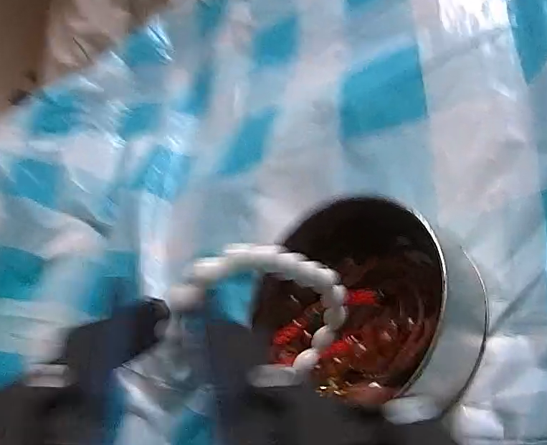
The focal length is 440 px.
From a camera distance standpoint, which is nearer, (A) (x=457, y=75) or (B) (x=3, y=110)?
(A) (x=457, y=75)

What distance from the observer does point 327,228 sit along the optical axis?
200mm

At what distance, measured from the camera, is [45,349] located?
36.3 centimetres

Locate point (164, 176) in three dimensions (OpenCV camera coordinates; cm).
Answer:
(-9.7, -4.1, 38.6)

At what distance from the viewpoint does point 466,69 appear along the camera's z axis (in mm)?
206

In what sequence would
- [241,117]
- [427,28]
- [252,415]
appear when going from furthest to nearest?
[241,117] → [427,28] → [252,415]

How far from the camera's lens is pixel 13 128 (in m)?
0.445

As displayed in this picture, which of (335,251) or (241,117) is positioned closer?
(335,251)

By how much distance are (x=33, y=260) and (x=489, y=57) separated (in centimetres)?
43.2

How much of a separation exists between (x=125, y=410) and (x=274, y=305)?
0.182 meters

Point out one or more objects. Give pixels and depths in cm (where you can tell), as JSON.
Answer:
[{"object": "bead bracelet", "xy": [302, 277]}, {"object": "tin", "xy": [457, 314], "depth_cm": 17.4}]

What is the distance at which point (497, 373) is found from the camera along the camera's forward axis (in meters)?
0.152

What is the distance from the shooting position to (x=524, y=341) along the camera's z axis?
14.8 cm

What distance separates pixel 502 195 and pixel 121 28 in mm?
622

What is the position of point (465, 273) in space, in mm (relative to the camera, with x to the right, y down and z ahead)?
(85, 23, 179)

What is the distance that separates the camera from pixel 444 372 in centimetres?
16.5

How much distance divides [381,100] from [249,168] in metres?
0.103

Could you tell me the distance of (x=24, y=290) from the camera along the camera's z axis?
1.300 ft
